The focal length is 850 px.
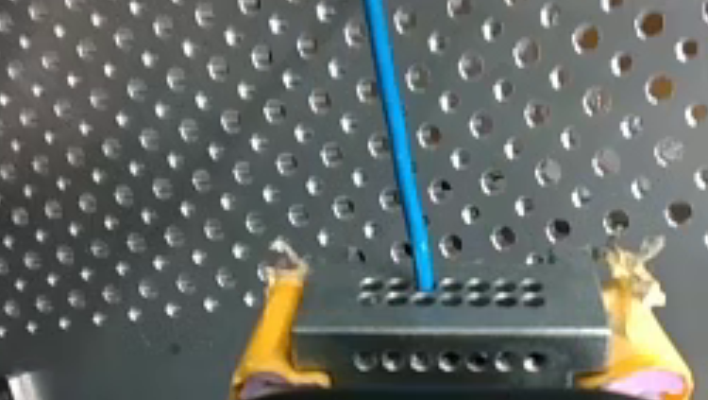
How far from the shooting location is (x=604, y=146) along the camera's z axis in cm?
27.1

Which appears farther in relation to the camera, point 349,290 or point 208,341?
point 208,341

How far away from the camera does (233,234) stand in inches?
13.51

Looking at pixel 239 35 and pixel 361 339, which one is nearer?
pixel 361 339

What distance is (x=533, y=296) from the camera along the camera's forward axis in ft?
0.38

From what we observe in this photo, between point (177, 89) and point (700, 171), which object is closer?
point (700, 171)

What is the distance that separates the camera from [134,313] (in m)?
0.38

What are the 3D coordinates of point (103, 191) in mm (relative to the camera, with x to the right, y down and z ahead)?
(-104, -3, 370)

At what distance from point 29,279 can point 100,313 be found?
39 mm

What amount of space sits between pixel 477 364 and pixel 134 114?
27.0cm

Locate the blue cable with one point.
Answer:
(397, 100)

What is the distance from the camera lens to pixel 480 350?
0.11 metres

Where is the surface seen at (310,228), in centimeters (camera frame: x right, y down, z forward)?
(-1.7, 1.1, 32.7)

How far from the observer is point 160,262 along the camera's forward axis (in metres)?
0.36

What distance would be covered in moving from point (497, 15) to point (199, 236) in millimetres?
150

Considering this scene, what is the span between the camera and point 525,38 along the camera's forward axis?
0.912 ft

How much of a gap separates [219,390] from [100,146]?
0.11m

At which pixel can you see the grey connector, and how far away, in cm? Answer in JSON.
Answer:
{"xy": [437, 344], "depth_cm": 11.1}

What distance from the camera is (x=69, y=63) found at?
366mm
